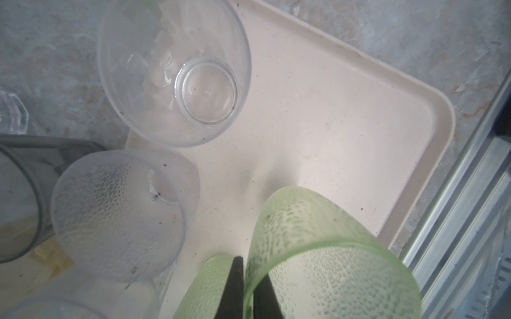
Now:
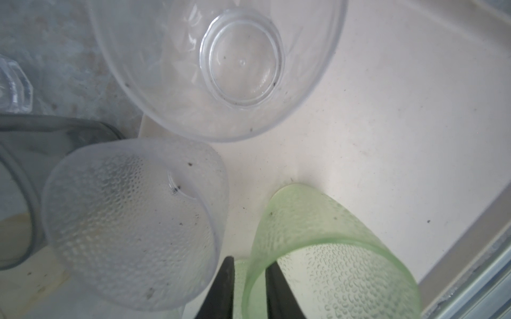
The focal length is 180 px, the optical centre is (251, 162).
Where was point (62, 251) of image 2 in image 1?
[64, 236]
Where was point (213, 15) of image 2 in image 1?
[184, 60]
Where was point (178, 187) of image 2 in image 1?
[158, 194]
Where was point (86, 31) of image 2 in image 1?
[81, 70]
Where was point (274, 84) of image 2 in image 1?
[233, 108]
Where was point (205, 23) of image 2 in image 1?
[178, 66]
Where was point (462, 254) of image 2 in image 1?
[389, 233]
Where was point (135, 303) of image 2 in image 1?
[122, 277]
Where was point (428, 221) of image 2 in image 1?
[361, 208]
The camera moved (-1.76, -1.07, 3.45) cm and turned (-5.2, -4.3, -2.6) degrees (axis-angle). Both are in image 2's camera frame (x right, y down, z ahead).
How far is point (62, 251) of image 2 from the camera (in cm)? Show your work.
In image 1: (64, 236)
Lens distortion: small, but non-square pixels can throw off triangulation
Depth ~ 7.7 cm
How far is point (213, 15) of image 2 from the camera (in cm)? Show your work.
In image 1: (184, 60)
Lens distortion: small, but non-square pixels can throw off triangulation
Depth ~ 11.7 cm
